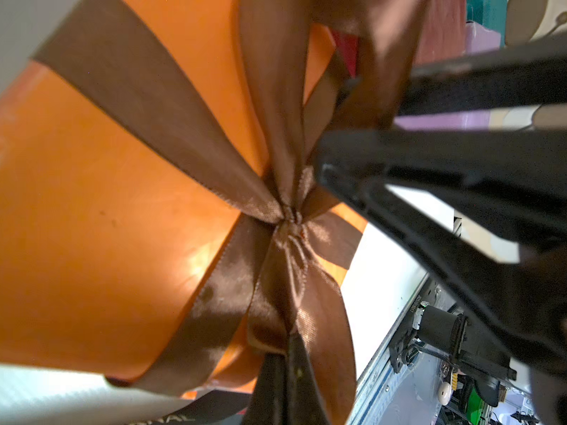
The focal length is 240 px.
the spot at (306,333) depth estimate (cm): 10.4
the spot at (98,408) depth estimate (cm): 12.8
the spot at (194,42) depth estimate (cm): 6.7
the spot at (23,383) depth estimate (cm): 10.7
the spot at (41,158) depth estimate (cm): 5.7
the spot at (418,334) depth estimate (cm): 42.6
